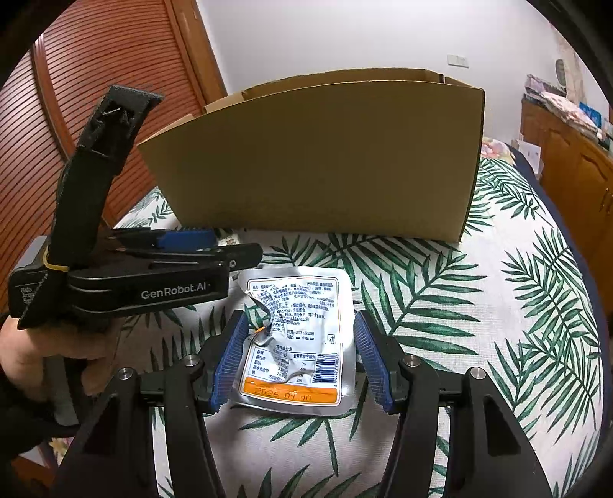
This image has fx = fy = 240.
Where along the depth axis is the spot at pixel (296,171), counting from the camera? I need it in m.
0.166 meters.
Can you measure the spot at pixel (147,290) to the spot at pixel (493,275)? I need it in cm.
Looks like 21.8 centimeters.
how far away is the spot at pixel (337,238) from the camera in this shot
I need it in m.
Close to 0.199 meters.
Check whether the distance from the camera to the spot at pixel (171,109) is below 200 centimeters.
yes
